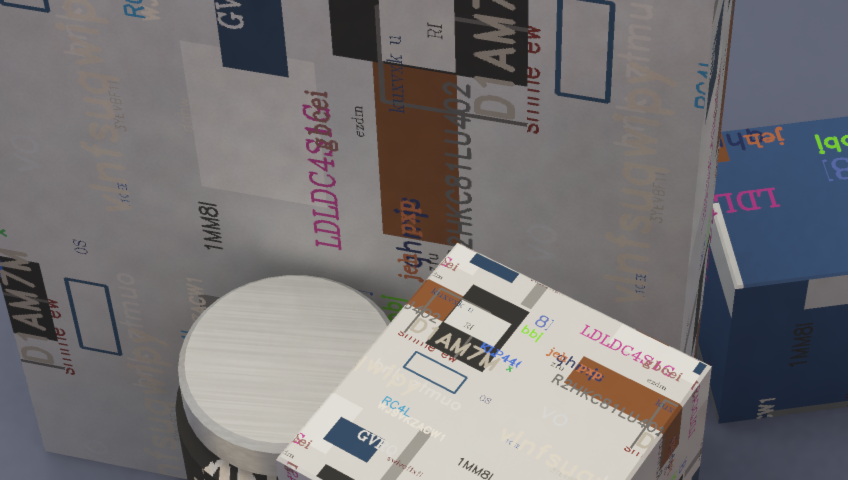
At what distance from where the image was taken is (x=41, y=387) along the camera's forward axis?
73.2 centimetres

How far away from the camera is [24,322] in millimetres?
706

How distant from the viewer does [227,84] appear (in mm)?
598

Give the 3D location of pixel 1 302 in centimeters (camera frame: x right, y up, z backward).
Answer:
(-14.9, -2.2, -80.4)

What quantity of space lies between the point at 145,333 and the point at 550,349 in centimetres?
20.3

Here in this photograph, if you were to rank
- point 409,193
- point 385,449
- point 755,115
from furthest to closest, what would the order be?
point 755,115, point 409,193, point 385,449

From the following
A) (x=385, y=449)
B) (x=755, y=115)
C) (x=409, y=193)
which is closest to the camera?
(x=385, y=449)

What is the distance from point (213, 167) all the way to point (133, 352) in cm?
10.1

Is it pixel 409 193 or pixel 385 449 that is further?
pixel 409 193

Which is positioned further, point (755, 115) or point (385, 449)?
point (755, 115)

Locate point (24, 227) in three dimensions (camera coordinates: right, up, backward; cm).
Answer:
(-11.7, 0.4, -66.8)

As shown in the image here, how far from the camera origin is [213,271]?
26.04 inches

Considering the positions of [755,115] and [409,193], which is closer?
[409,193]

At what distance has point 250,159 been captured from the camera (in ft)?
2.030

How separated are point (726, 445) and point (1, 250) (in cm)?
24.7

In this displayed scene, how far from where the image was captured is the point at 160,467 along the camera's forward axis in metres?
0.751

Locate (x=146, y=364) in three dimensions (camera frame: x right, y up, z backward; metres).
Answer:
(-0.086, -0.039, -0.707)

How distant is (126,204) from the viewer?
0.647m

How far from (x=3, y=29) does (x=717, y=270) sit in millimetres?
250

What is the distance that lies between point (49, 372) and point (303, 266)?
0.387 ft

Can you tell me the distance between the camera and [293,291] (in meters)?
0.640

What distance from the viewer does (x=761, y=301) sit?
0.713m

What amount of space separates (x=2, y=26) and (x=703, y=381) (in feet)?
0.696
